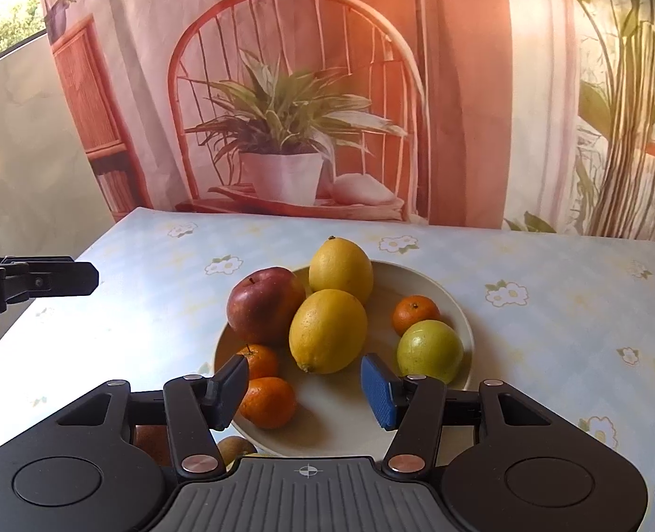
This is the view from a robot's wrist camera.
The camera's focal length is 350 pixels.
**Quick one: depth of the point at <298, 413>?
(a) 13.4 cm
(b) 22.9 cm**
(b) 22.9 cm

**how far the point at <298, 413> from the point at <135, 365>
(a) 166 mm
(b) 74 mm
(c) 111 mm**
(a) 166 mm

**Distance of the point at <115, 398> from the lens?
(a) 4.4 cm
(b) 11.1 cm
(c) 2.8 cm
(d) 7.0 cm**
(d) 7.0 cm

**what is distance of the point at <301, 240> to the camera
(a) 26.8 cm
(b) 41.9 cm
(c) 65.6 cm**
(b) 41.9 cm

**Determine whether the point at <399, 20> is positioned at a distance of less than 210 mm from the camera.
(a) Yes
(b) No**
(b) No

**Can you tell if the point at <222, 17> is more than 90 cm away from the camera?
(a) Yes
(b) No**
(b) No

